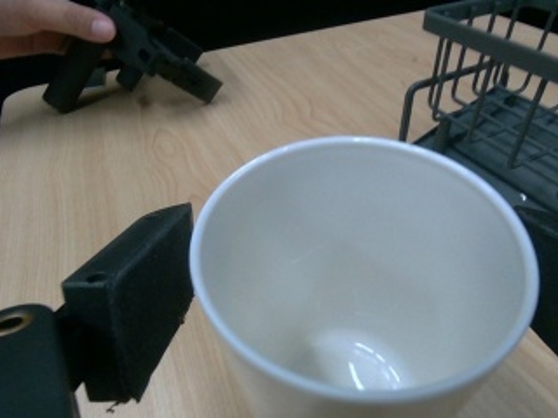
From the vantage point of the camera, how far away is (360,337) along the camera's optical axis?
0.14 m

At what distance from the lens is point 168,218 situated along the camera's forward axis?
8.4cm

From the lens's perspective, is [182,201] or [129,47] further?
[129,47]

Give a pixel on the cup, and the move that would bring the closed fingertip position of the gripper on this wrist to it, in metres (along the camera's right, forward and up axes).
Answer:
(368, 279), offset (0.015, 0.025, -0.019)

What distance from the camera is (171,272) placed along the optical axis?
8.3 centimetres

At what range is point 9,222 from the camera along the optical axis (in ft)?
0.83

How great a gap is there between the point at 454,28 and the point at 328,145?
0.382ft

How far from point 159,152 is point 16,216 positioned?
101mm

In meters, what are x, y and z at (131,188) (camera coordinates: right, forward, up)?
(-0.100, 0.269, 0.014)

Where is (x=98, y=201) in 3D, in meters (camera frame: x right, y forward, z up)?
(-0.119, 0.262, 0.005)

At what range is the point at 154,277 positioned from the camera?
76mm

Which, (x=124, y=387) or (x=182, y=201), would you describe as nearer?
(x=124, y=387)

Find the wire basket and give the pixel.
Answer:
(551, 131)

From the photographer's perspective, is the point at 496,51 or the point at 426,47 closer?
the point at 496,51

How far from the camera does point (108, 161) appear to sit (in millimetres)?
296

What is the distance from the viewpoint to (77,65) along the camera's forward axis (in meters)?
0.34

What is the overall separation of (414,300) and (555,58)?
0.11 metres

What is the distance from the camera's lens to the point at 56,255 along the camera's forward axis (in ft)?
0.75

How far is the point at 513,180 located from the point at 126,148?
10.80 inches
